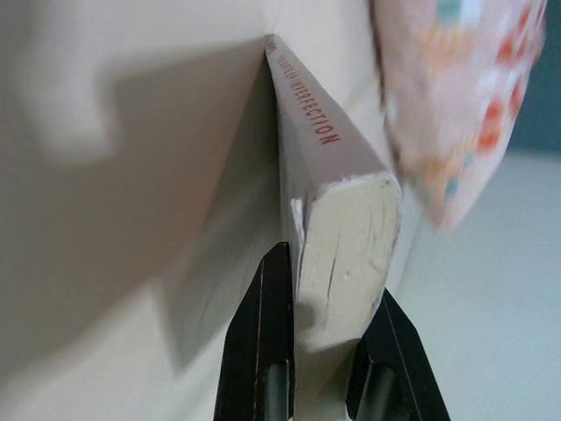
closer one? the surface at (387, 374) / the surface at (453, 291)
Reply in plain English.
I'd say the surface at (387, 374).
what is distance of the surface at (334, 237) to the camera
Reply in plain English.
The depth is 0.061 metres.
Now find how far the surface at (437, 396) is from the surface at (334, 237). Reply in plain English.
The distance is about 0.033 metres.
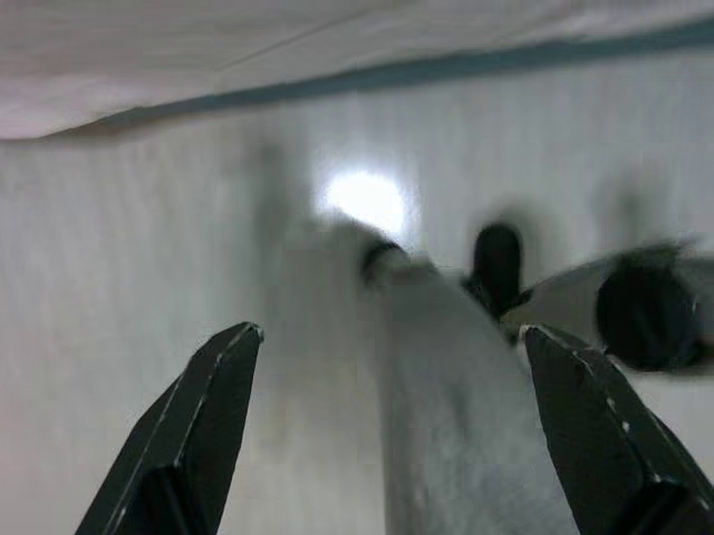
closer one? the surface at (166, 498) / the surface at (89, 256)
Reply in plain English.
I'd say the surface at (166, 498).
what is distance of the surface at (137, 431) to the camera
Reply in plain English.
The depth is 0.074 metres.
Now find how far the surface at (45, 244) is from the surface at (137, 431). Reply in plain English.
The distance is about 0.681 metres.
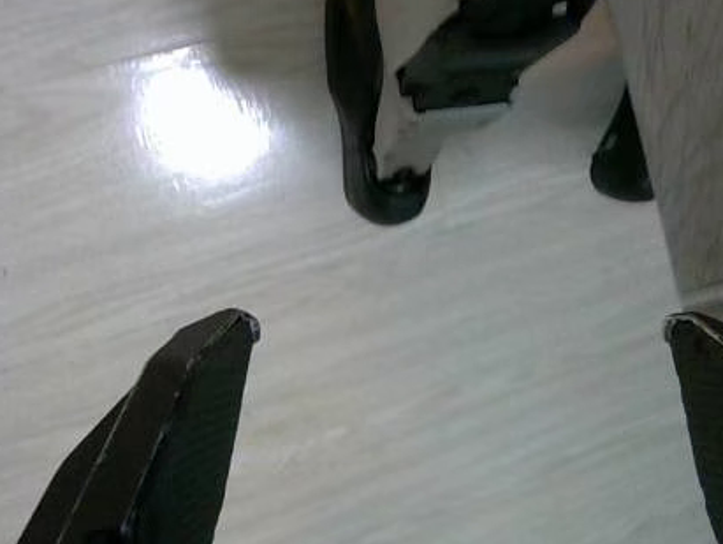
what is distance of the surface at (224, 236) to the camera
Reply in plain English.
The depth is 0.531 metres.
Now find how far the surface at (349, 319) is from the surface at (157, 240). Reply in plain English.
The distance is about 0.158 metres.
